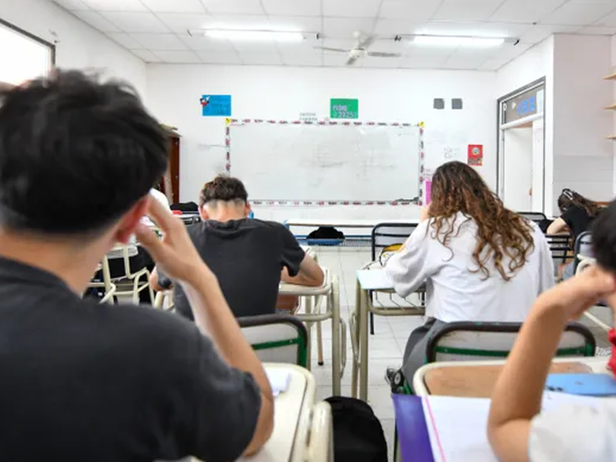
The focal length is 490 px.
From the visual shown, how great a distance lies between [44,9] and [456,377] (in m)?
5.35

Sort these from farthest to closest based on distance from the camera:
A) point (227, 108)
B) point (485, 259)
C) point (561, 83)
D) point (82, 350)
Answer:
point (227, 108) → point (561, 83) → point (485, 259) → point (82, 350)

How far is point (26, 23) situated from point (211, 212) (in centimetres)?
369

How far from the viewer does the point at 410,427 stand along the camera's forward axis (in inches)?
30.8

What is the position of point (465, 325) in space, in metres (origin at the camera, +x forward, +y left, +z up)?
(1.29, -0.42, -0.25)

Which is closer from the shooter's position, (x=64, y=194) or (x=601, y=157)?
(x=64, y=194)

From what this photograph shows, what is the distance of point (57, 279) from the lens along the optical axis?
1.67ft

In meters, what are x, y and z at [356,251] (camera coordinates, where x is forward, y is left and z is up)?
(6.84, -0.68, -0.29)

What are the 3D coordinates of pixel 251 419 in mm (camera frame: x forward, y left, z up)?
(578, 66, -220)

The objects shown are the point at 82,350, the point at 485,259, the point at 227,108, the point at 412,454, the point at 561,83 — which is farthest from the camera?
the point at 227,108

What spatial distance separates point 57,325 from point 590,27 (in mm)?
6372

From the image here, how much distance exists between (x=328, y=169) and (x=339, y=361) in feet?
17.2

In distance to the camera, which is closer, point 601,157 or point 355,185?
point 601,157

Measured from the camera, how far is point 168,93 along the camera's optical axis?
7256mm

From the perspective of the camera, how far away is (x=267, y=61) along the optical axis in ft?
22.9

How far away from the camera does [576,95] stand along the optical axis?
5.66 meters

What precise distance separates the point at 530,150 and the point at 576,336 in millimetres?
6678

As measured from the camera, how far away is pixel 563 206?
4.22 meters

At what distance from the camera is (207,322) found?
0.77 m

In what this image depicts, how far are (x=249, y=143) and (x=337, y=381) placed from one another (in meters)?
5.51

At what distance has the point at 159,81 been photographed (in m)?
7.27

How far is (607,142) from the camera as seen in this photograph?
5689 mm

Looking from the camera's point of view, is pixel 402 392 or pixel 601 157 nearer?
pixel 402 392
